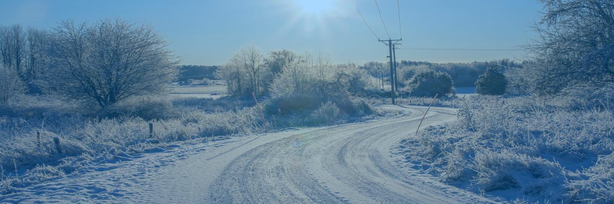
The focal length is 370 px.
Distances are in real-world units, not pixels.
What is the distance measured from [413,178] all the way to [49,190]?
7.29 metres

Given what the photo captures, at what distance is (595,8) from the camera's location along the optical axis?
15.5 m

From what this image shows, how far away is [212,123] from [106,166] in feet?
22.9

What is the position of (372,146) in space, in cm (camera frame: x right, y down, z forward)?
(212, 144, 1197)

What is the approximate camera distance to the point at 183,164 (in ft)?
30.6

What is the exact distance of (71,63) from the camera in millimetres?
23172

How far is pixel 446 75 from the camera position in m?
57.3

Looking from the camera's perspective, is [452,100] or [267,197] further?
[452,100]

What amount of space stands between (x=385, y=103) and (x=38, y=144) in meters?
39.7

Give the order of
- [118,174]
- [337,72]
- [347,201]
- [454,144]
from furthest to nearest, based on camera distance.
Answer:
[337,72] → [454,144] → [118,174] → [347,201]

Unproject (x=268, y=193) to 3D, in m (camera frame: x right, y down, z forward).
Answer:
(-0.70, 1.66, 6.76)

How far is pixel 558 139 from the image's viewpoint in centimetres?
789

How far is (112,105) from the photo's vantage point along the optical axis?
77.5 feet

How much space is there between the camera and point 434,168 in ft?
27.7

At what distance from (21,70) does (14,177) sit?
5890cm

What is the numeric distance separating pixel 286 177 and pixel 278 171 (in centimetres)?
66

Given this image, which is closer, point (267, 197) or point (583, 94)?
point (267, 197)

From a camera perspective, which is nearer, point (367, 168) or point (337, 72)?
point (367, 168)

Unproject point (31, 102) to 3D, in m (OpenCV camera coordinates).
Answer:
(-24.06, 0.08, 32.38)

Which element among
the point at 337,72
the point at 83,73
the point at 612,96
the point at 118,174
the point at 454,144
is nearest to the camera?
the point at 118,174

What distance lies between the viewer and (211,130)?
598 inches

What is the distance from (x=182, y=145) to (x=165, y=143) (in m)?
0.60

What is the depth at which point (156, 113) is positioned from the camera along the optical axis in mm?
24344
